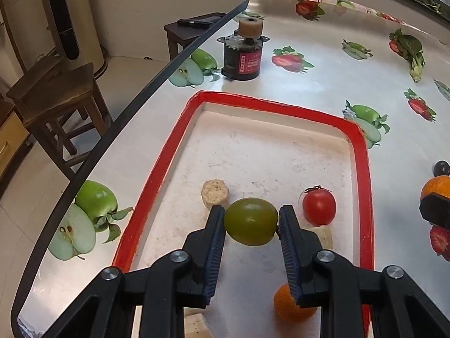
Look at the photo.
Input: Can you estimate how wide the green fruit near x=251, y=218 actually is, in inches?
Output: roughly 1.0 in
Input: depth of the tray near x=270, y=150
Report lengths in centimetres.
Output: I'd say 26.2 cm.
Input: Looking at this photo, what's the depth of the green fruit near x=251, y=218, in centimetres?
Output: I'd say 11.0 cm.
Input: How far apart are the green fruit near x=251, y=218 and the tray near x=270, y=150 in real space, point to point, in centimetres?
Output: About 15.8 cm apart.
